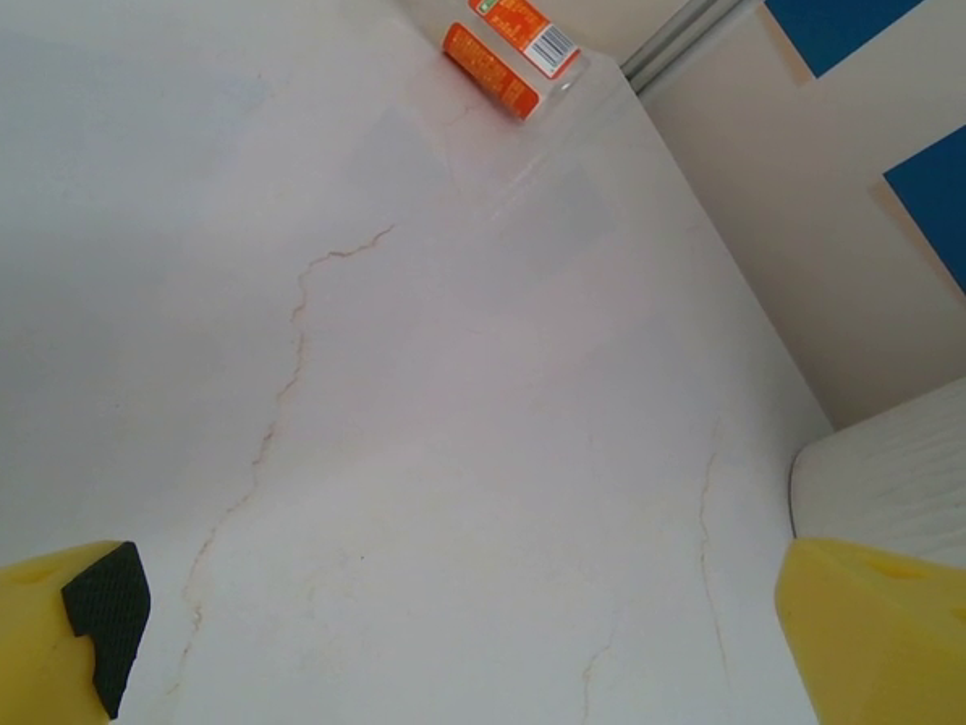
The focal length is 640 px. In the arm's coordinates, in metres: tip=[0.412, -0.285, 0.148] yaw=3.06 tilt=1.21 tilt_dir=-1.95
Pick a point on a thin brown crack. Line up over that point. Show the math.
Thin brown crack: at (191, 591)
Where the gripper would land: (180, 689)
Offset right in the image ≈ -0.003 m
Offset up in the image ≈ 0.025 m
Image right, in the arm's axes = (cos(yaw), sin(yaw)) = (cos(3.06), sin(3.06)) = (-0.997, 0.082)
Image up, in the arm's axes = (-sin(yaw), cos(yaw)) = (-0.082, -0.997)
Move = offset right * image right + offset up * image up = -0.003 * (-0.997, 0.082) + 0.025 * (-0.082, -0.997) = (0.001, -0.025) m
Target = tip + move = (0.412, -0.285) + (0.001, -0.025) = (0.413, -0.310) m
Length of the move = sqrt(0.001^2 + (-0.025)^2) = 0.025 m
Lined up already (within 0.02 m)? 0.025 >= 0.02, so no
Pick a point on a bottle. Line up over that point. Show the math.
Bottle: at (465, 5)
Where the gripper would land: (180, 689)
Offset right in the image ≈ 0.065 m
Offset up in the image ≈ 0.386 m
Image right, in the arm's axes = (cos(yaw), sin(yaw)) = (cos(3.06), sin(3.06)) = (-0.997, 0.082)
Image up, in the arm's axes = (-sin(yaw), cos(yaw)) = (-0.082, -0.997)
Move = offset right * image right + offset up * image up = 0.065 * (-0.997, 0.082) + 0.386 * (-0.082, -0.997) = (-0.096, -0.380) m
Target = tip + move = (0.412, -0.285) + (-0.096, -0.380) = (0.316, -0.665) m
Length of the move = sqrt((-0.096)^2 + (-0.380)^2) = 0.392 m
Lined up already (within 0.02 m)? 0.392 >= 0.02, so no
